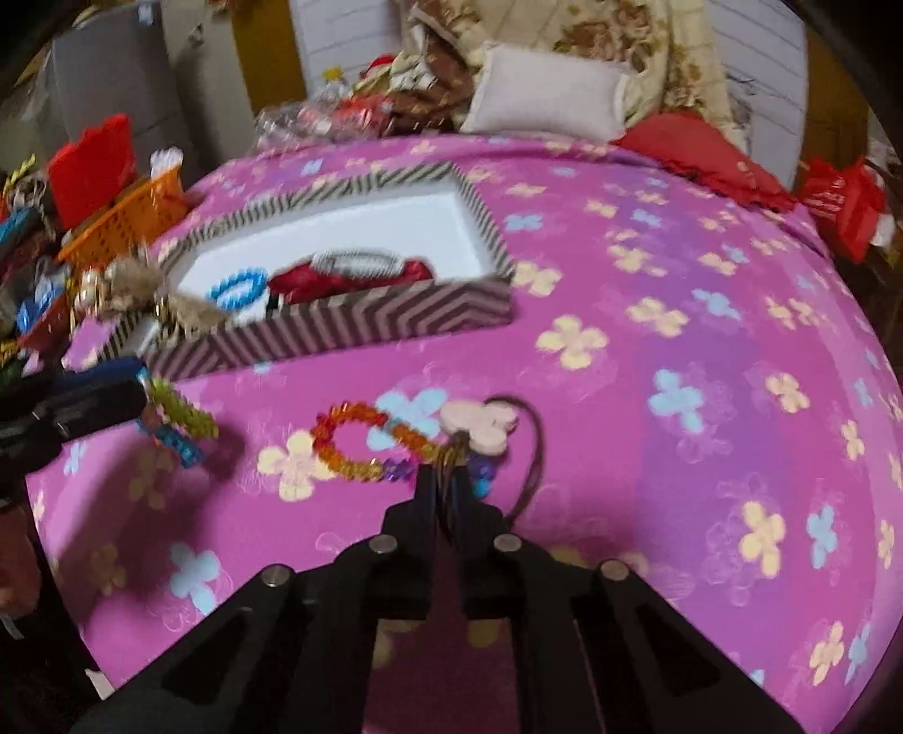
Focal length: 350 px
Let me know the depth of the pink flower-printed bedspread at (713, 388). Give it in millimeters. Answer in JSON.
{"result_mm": 155}

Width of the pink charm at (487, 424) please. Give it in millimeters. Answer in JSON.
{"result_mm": 32}

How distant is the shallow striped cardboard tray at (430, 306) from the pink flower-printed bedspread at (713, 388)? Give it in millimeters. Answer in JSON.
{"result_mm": 173}

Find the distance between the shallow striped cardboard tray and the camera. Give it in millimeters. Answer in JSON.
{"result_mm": 181}

